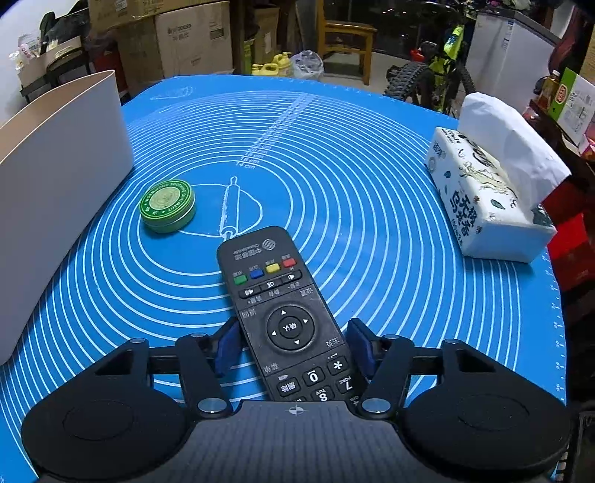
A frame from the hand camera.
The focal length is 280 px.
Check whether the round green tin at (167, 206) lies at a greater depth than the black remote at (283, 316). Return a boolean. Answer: True
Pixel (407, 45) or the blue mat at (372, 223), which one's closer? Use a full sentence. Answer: When the blue mat at (372, 223) and pixel (407, 45) are compared by distance to the camera, the closer is the blue mat at (372, 223).
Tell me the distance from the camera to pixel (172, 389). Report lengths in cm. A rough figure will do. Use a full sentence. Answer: The camera is separated from pixel (172, 389) by 14 centimeters.
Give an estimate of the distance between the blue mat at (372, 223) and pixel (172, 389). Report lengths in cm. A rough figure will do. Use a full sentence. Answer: As the crow flies, the blue mat at (372, 223) to pixel (172, 389) is 19 centimeters.
